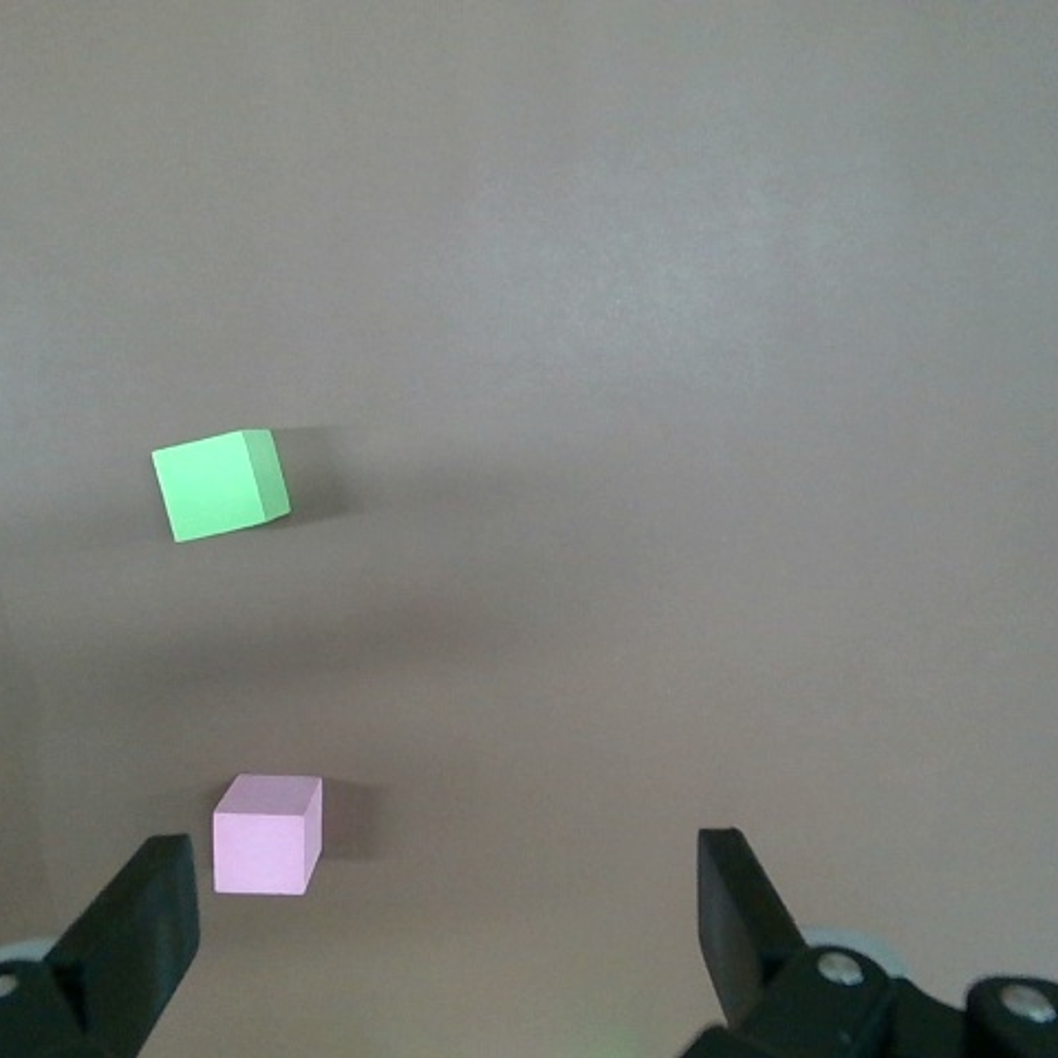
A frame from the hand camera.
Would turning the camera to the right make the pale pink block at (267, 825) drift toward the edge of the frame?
yes

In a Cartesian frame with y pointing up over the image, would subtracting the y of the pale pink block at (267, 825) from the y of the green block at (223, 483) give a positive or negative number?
positive

